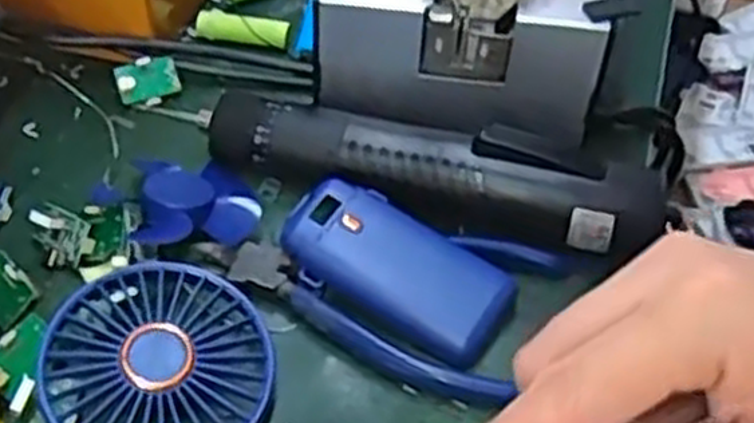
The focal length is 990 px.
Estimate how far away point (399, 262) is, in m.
0.394
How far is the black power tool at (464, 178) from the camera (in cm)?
43.5
